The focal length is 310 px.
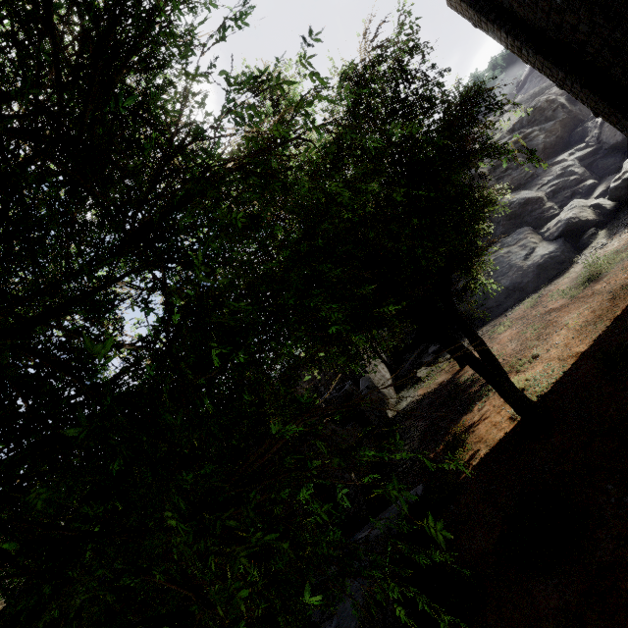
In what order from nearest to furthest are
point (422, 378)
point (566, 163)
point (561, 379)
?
point (561, 379), point (422, 378), point (566, 163)

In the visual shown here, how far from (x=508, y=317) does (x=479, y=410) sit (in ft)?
28.5

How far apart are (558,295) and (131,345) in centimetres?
1819

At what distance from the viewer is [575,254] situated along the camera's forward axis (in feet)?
57.2

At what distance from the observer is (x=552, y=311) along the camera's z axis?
45.3 feet

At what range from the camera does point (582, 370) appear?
8859 millimetres

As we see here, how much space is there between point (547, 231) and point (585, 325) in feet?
37.2

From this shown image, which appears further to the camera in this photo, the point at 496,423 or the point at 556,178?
the point at 556,178

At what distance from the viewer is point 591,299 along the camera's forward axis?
12.0 meters

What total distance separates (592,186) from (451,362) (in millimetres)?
14450

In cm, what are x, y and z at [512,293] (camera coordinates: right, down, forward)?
(1223, -124, 1933)

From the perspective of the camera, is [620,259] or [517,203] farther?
[517,203]

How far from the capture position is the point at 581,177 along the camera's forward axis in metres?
20.4

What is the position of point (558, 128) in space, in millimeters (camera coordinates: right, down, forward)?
(17957, -13639, 23031)

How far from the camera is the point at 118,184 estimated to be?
1.59 m

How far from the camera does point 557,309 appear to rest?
13531mm

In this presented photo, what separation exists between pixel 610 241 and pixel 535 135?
1244 centimetres

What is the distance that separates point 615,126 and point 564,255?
7817mm

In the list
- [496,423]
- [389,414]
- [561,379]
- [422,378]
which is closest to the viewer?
[561,379]

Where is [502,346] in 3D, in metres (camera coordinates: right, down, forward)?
(8.77, 1.53, 14.58)

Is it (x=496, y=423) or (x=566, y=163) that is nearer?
(x=496, y=423)

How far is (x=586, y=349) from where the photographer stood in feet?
31.3

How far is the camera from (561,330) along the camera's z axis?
11.6 metres
